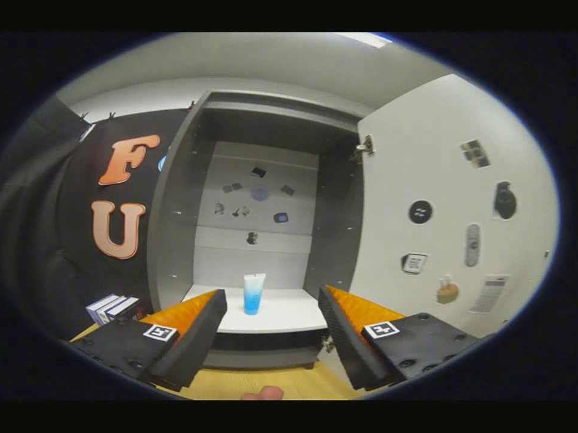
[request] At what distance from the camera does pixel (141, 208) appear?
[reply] Roughly 69 cm from the viewpoint.
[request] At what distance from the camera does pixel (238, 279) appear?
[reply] Roughly 73 cm from the viewpoint.
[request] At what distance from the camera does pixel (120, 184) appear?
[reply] Roughly 66 cm from the viewpoint.
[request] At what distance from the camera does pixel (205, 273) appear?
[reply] Roughly 69 cm from the viewpoint.
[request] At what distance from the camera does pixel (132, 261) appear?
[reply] Roughly 66 cm from the viewpoint.
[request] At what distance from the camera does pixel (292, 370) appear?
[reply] Roughly 46 cm from the viewpoint.
